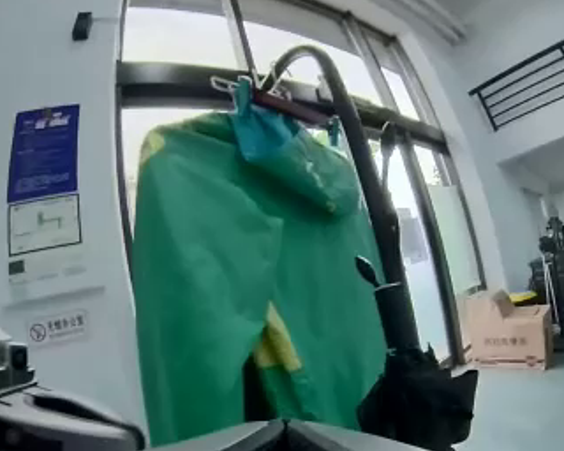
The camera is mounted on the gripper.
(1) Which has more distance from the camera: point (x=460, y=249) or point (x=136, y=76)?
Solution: point (x=460, y=249)
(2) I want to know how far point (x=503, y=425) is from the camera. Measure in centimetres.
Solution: 104 centimetres
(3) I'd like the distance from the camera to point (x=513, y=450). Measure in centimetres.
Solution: 80 centimetres
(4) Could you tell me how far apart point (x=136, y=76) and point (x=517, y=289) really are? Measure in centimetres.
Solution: 436 centimetres
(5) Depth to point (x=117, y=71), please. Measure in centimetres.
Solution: 148 centimetres
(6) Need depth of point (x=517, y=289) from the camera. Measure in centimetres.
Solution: 264 centimetres
